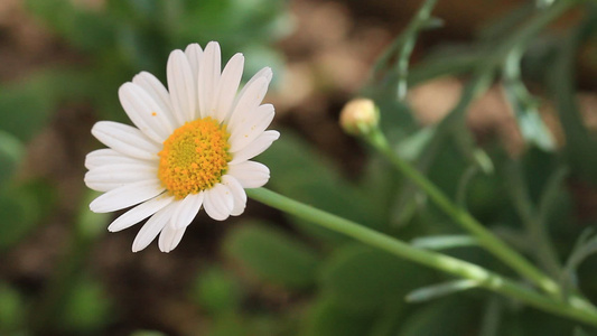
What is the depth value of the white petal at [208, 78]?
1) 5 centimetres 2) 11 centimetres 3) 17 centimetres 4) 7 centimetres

3

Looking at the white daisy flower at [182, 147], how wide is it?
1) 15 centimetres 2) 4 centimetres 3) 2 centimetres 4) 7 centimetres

2

